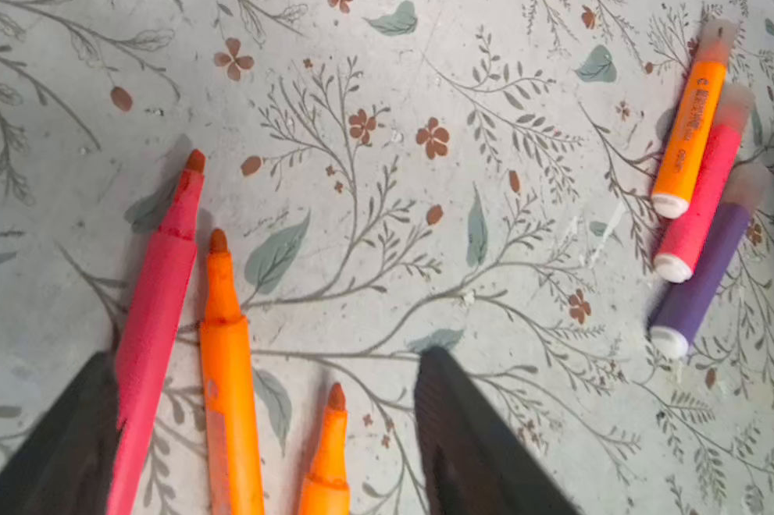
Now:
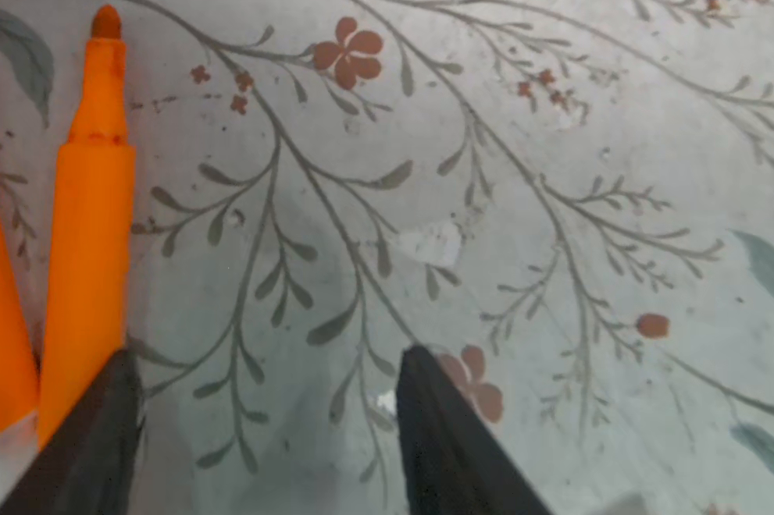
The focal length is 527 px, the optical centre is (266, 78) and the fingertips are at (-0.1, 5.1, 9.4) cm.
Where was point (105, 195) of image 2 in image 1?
out of view
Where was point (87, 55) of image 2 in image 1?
[321, 416]
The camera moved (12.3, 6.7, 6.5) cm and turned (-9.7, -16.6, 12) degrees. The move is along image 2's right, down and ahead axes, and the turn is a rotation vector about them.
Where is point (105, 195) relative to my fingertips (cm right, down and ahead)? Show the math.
In image 1: out of view, so can't triangulate
Estimated depth ≈ 9.8 cm
Right of the camera ≈ -3.0 cm
Down from the camera ≈ 2.0 cm
Offset = (right, down, depth) - fingertips = (-3.0, 2.0, 9.8) - (-0.1, 5.1, 9.4) = (-2.9, -3.1, 0.4) cm
Between the fingers? no
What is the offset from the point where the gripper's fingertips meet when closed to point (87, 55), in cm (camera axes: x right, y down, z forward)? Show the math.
In image 1: (321, 416)
Lens distortion: small
Corrected for the turn = (321, 416) rotated by (9.7, 16.6, -12) degrees = (534, 291)
Shift in x = 534 - 87 = 447 px
Pixels from centre = 534 - 266 = 268 px
Depth = (focal length · move right - pixels from centre · move ahead) / shift = (527 · 12.3 - 268 · 6.5) / 447 = (6482.1 - 1742) / 447 = 4740.1 / 447 = 10.6 cm
Right of the camera = (x - centre x) · depth / focal length = (87 - 266) · 10.6 / 527 = -3.6 cm
Down from the camera = (y - centre y) · depth / focal length = (55 - 78) · 10.6 / 527 = -0.5 cm
Offset = (right, down, depth) - fingertips = (-3.6, -0.5, 10.6) - (-0.1, 5.1, 9.4) = (-3.5, -5.6, 1.2) cm
Between the fingers? no
